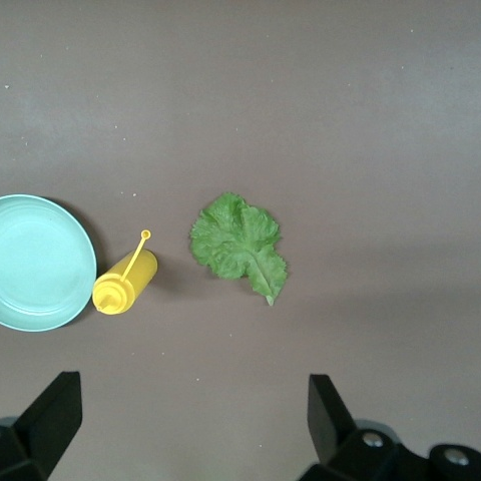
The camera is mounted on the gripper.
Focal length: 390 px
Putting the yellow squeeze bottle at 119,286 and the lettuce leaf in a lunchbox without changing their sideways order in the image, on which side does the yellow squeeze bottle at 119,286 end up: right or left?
Left
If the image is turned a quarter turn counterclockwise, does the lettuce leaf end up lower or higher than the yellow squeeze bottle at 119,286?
Higher
